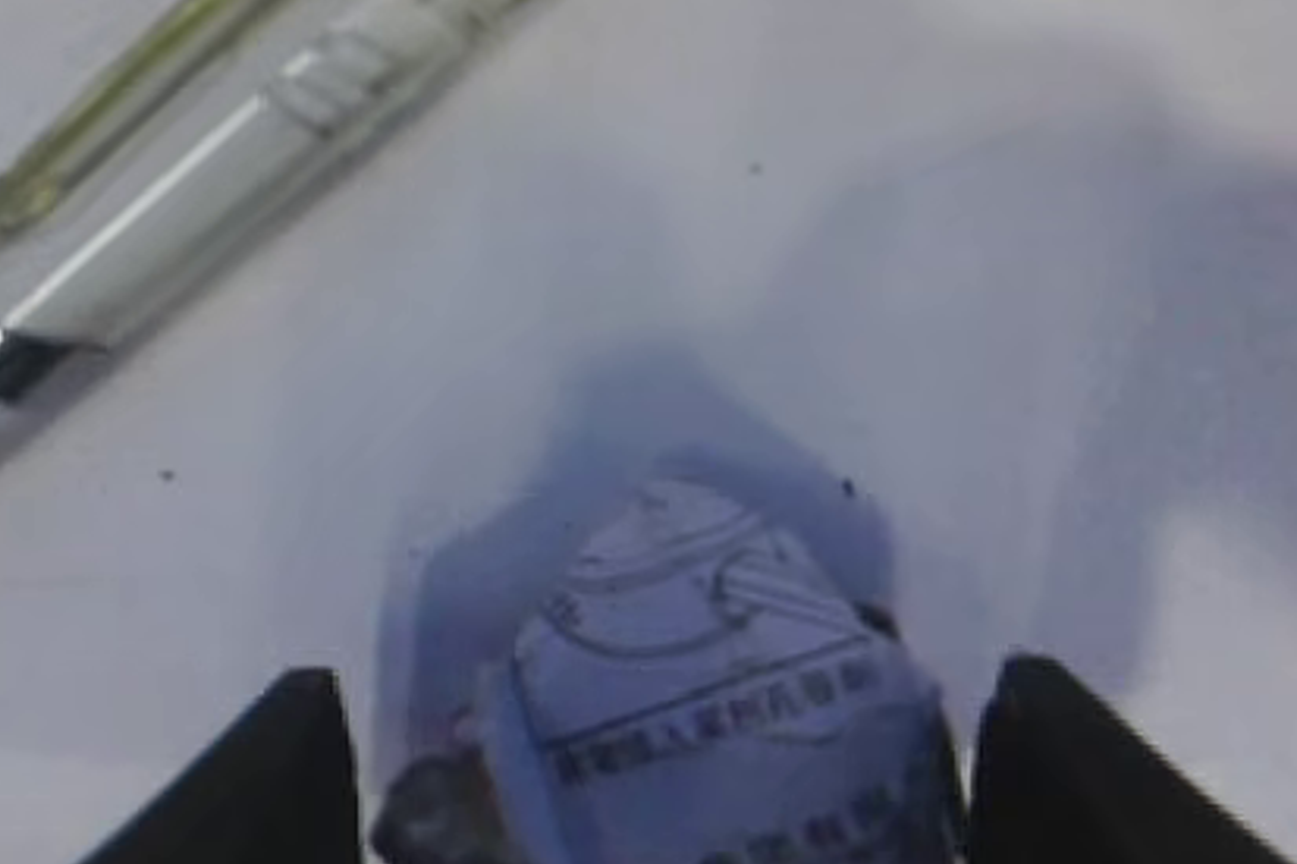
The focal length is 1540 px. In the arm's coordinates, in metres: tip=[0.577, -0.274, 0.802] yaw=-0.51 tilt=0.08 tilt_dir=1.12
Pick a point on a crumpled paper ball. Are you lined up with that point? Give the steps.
Crumpled paper ball: at (717, 834)
Going straight down, the gripper lands at: (657, 707)
Gap right in the image: about 0.005 m
Gap up in the image: about -0.002 m
Image right, in the arm's axes = (cos(yaw), sin(yaw)) = (cos(-0.51), sin(-0.51)) = (0.873, -0.488)
Image up, in the arm's axes = (-sin(yaw), cos(yaw)) = (0.488, 0.873)
Move = gap right * image right + gap up * image up = 0.005 * (0.873, -0.488) + (-0.002) * (0.488, 0.873) = (0.003, -0.004) m
Target = tip + move = (0.577, -0.274) + (0.003, -0.004) = (0.580, -0.278) m
Distance to move = sqrt(0.003^2 + (-0.004)^2) = 0.005 m
Lined up (within 0.02 m)? 0.005 < 0.02, so yes
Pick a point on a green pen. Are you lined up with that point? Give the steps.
Green pen: at (136, 240)
Going straight down, the gripper lands at: (657, 707)
Gap right in the image: about -0.038 m
Gap up in the image: about 0.036 m
Image right, in the arm's axes = (cos(yaw), sin(yaw)) = (cos(-0.51), sin(-0.51)) = (0.873, -0.488)
Image up, in the arm's axes = (-sin(yaw), cos(yaw)) = (0.488, 0.873)
Move = gap right * image right + gap up * image up = -0.038 * (0.873, -0.488) + 0.036 * (0.488, 0.873) = (-0.016, 0.050) m
Target = tip + move = (0.577, -0.274) + (-0.016, 0.050) = (0.561, -0.224) m
Distance to move = sqrt((-0.016)^2 + 0.050^2) = 0.052 m
Lined up (within 0.02 m)? 0.052 >= 0.02, so no
